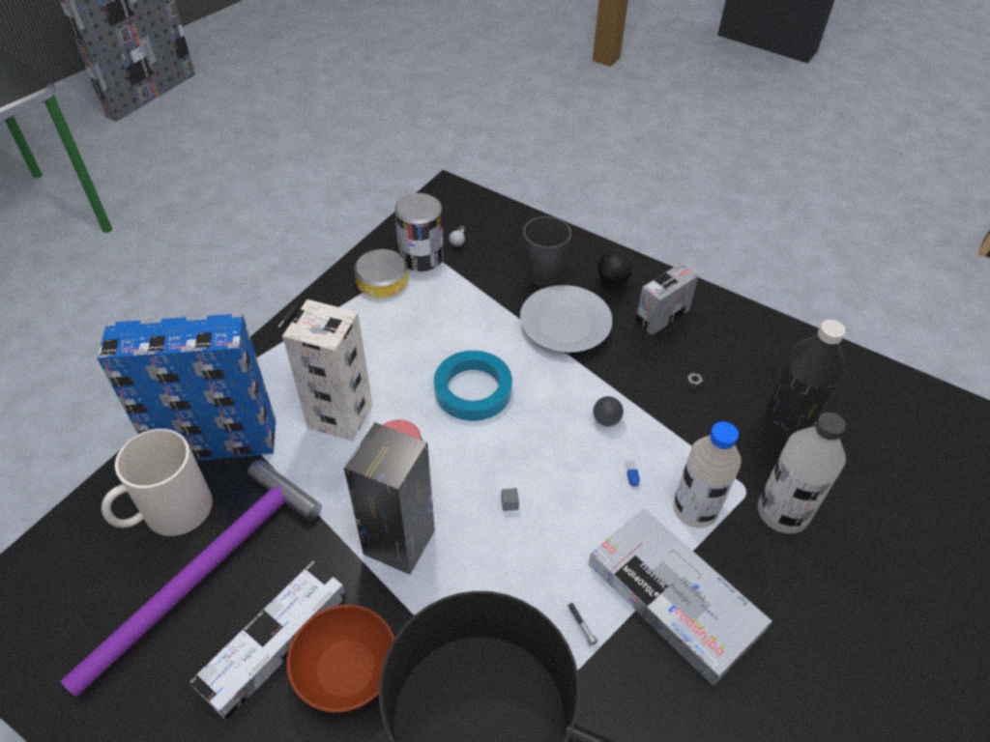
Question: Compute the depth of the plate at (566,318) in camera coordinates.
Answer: 1.304 m.

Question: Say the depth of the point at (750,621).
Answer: 0.959 m.

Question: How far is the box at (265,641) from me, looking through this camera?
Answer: 0.933 m.

